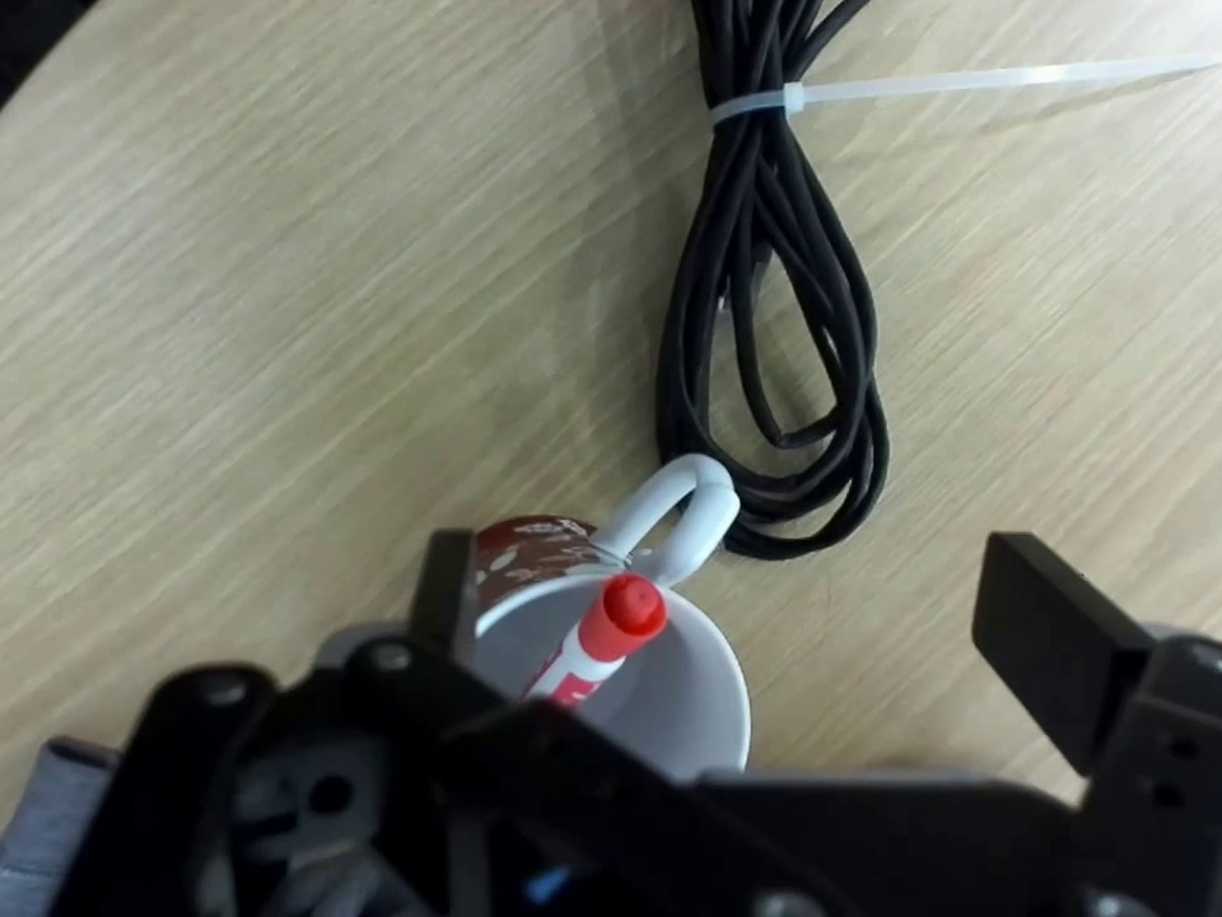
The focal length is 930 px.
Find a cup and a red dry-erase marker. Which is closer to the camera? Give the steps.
Cup: pixel (668, 704), depth ≈ 30.6 cm
Red dry-erase marker: pixel (623, 622), depth ≈ 23.9 cm
Depths: 23.9 < 30.6
Closer: red dry-erase marker
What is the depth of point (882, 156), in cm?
34.0
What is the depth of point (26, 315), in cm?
30.4
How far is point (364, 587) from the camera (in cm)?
33.2
